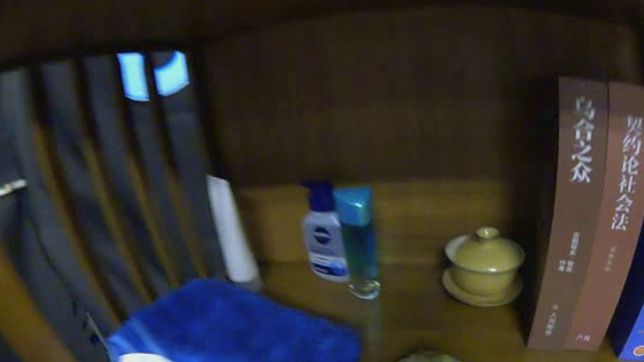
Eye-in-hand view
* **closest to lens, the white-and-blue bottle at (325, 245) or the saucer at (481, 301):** saucer
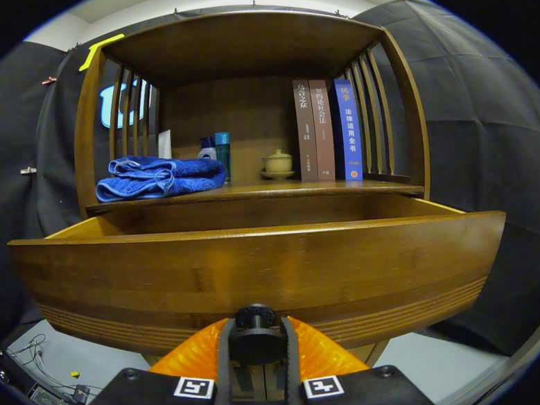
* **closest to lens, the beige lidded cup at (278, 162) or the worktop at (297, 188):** worktop
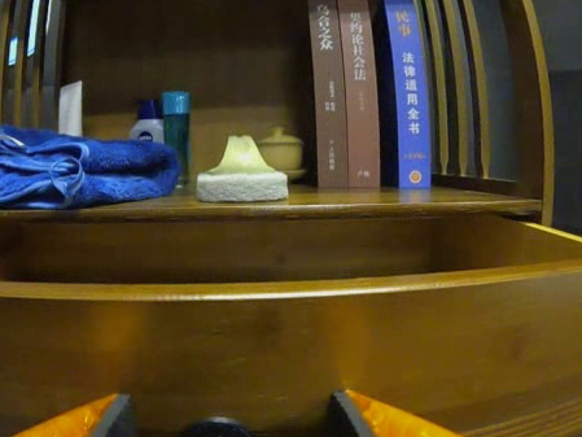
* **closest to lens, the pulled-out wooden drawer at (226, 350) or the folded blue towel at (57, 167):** pulled-out wooden drawer
